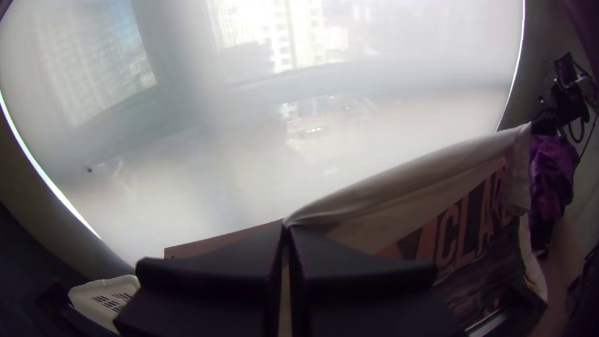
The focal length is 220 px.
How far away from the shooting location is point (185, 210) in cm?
55.7

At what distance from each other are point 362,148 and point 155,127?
52.5cm

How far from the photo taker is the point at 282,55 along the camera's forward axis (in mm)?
375

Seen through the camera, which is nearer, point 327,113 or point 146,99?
point 146,99

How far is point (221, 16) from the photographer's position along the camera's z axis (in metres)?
0.293

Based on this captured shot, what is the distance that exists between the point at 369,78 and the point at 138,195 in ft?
2.172

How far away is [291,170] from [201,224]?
31.8 centimetres

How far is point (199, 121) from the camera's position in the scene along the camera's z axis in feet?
1.366

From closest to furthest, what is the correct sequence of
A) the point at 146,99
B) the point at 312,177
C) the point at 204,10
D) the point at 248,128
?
the point at 204,10 → the point at 146,99 → the point at 248,128 → the point at 312,177

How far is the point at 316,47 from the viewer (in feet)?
1.239

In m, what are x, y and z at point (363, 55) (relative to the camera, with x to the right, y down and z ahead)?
(0.178, -0.264, 0.411)

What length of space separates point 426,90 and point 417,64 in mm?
98

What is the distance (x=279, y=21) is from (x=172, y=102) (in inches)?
10.13

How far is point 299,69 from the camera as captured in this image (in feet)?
1.324

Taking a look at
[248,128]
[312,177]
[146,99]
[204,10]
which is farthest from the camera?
[312,177]

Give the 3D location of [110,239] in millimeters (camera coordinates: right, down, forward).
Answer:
(-625, 239, 556)

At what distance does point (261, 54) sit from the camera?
0.364 meters

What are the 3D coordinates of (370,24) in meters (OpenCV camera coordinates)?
(0.189, -0.324, 0.361)

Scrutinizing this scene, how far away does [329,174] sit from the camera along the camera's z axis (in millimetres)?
577

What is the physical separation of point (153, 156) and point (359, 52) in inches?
20.53

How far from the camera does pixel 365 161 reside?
0.570 meters

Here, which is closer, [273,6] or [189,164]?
[273,6]

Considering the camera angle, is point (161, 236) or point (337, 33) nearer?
point (337, 33)
